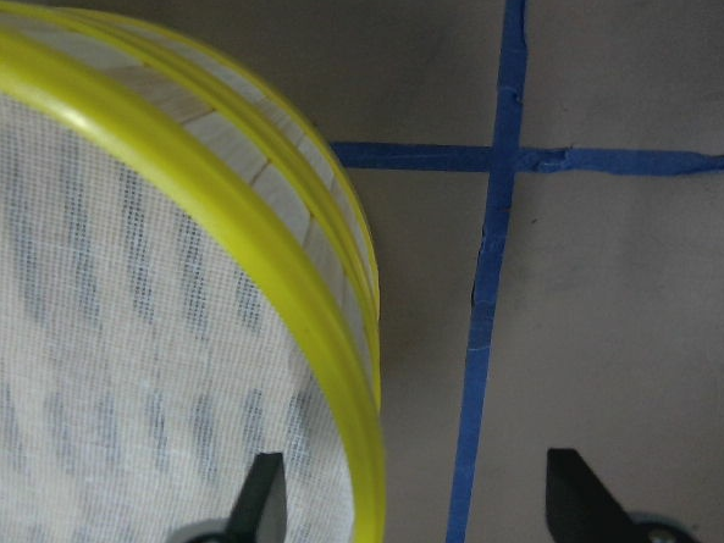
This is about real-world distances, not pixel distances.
> Give me the direct distance from the spot at [195, 476] to the spot at [98, 503]. Round it. Spell it out.
three centimetres
> How far is the spot at [639, 478] from me, looking through this camera? Round it. Spell it out.
twenty-eight centimetres
> how far away is the spot at [639, 478] from the spot at [407, 461]
Round it. Spell it out.
eleven centimetres
> Does the spot at [407, 461] appear closer to the camera than the spot at [22, 258] in this picture? Answer yes or no.
no
> Looking at this photo, is the spot at [98, 503] farther from the camera than the spot at [86, 126]? Answer yes or no.
yes
> What's the depth of the spot at [276, 400] in this frame? Round it. Spell it out.
sixteen centimetres
